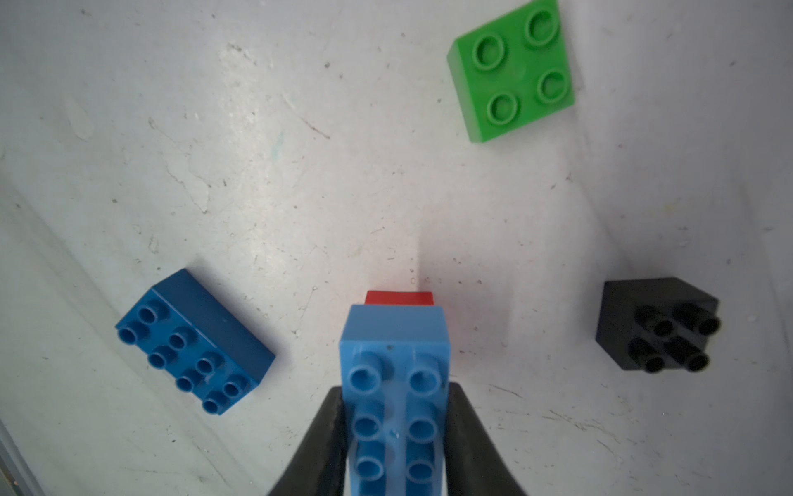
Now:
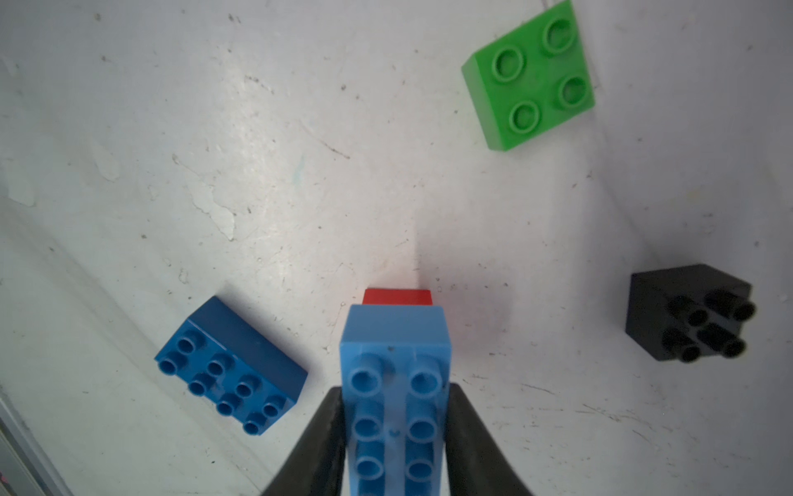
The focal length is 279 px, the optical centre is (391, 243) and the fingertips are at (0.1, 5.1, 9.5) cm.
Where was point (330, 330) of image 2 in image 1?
[301, 313]
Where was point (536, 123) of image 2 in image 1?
[514, 115]
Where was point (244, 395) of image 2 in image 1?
[205, 372]
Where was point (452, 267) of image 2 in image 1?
[427, 260]
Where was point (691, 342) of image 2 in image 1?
[655, 352]
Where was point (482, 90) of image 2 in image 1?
[463, 78]
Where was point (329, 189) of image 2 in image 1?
[307, 168]
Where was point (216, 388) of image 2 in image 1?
[177, 362]
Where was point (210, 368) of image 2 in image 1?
[171, 340]
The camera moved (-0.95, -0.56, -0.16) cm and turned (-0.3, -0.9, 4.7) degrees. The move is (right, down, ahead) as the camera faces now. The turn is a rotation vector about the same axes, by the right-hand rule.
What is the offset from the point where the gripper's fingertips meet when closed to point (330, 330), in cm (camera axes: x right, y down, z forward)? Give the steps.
In image 1: (301, 313)
Lens distortion: small
Corrected for the turn = (301, 313) rotated by (0.3, 0.9, -4.7) degrees = (312, 318)
Disparity in x = 312 - 330 = -18 px
Pixels from centre = 312 - 391 = -79 px
Depth = (focal length · move right - pixels from centre · move ahead) / disparity = (279 · (-0.95) - (-79) · (-0.16)) / (-18) = (-265.05 - 12.64) / (-18) = -277.69 / (-18) = 15.4 cm
Right of the camera ≈ -3.4 cm
Down from the camera ≈ 4.5 cm
From the fingertips = (right, down, depth) - fingertips = (-3.4, 4.5, 15.4) - (0.1, 5.1, 9.5) = (-3.5, -0.6, 5.9) cm
Between the fingers? no
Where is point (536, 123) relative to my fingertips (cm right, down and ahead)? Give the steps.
In image 1: (514, 115)
Lens distortion: small
Corrected for the turn = (514, 115) rotated by (0.3, 0.9, -4.7) degrees = (508, 102)
Disparity in x = 508 - 536 = -28 px
Pixels from centre = 508 - 391 = 117 px
Depth = (focal length · move right - pixels from centre · move ahead) / disparity = (279 · (-0.95) - 117 · (-0.16)) / (-28) = (-265.05 - (-18.72)) / (-28) = -246.33 / (-28) = 8.8 cm
Right of the camera ≈ 4.6 cm
Down from the camera ≈ -3.5 cm
From the fingertips = (right, down, depth) - fingertips = (4.6, -3.5, 8.8) - (0.1, 5.1, 9.5) = (4.5, -8.6, -0.7) cm
Between the fingers? no
